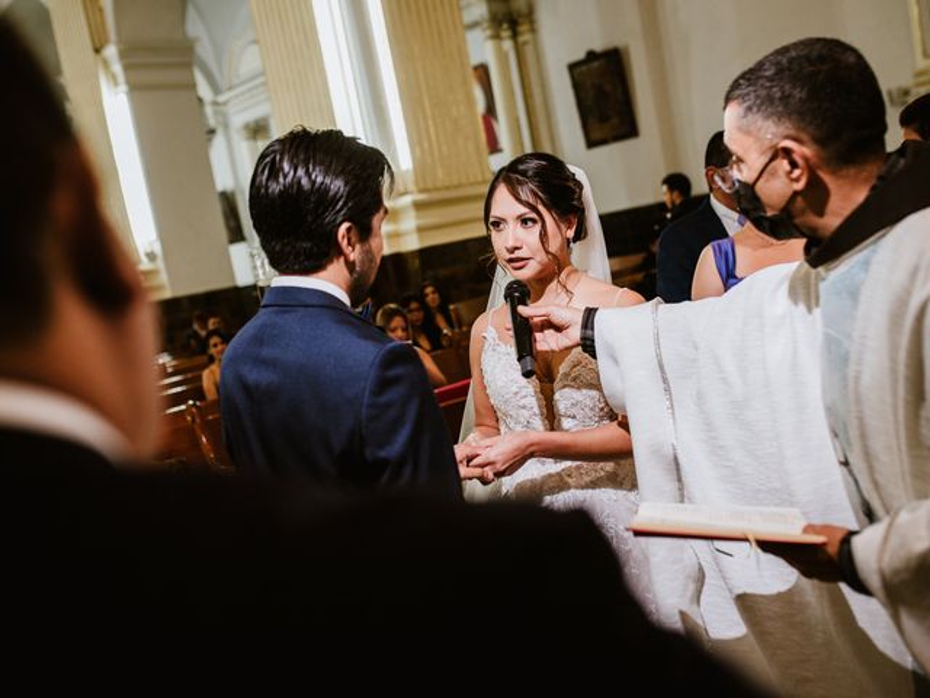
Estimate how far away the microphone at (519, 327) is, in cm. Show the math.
Edge pixels: (516, 279), (524, 377)
Physical size parallel to the image plane ≈ 29.1 cm
Size in the image = √((524 - 516)² + (377 - 279)²) = 98 px
Focal length ≈ 850 px
Distance from the camera = focal length × physical size / size in the image = 850 × 29.1 / 98 = 252.4 cm
